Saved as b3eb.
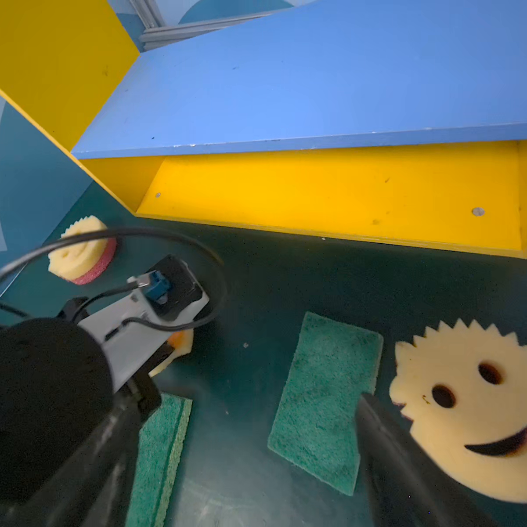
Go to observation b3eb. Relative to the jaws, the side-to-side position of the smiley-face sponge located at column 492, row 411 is 16 cm right.
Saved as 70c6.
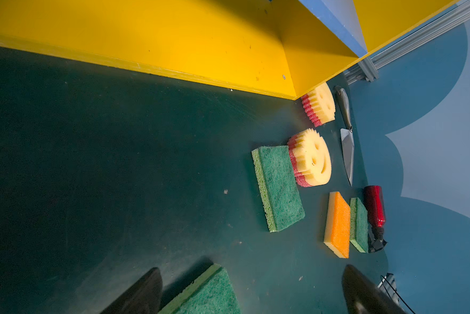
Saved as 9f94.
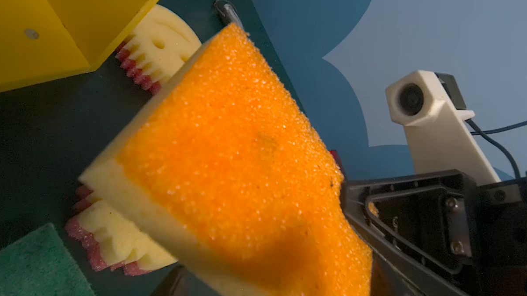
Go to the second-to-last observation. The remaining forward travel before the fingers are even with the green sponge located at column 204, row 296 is 4 cm.
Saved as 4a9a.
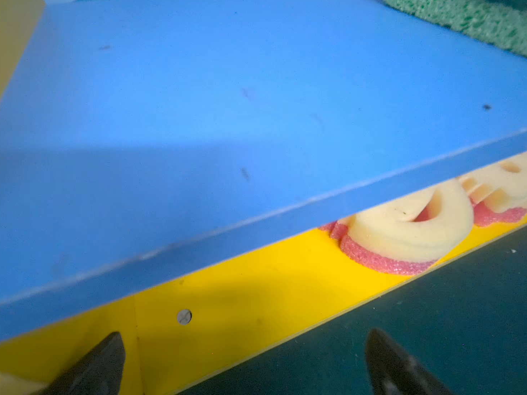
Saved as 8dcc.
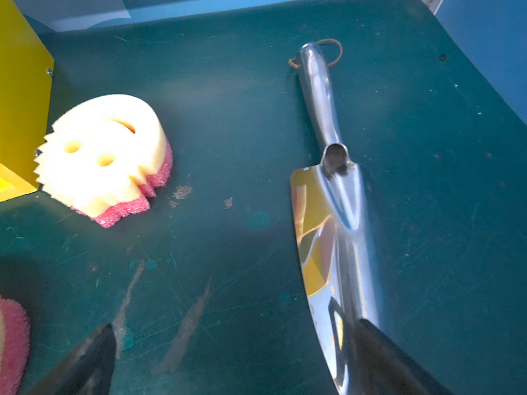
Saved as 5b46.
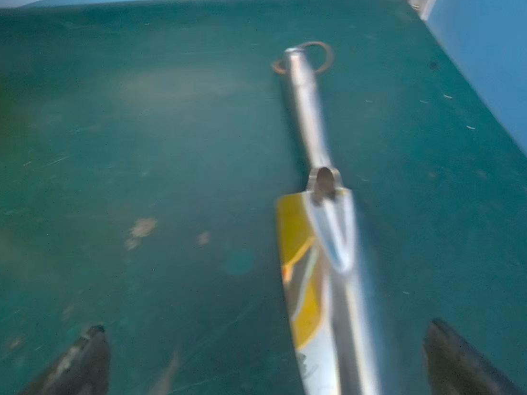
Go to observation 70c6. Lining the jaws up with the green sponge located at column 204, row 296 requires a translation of 4 cm left and 8 cm down.
